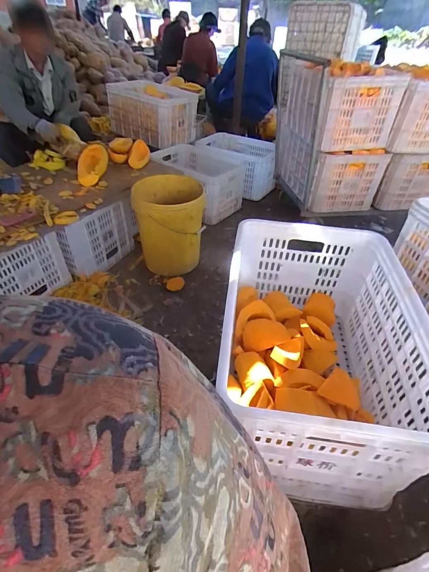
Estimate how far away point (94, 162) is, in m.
1.420
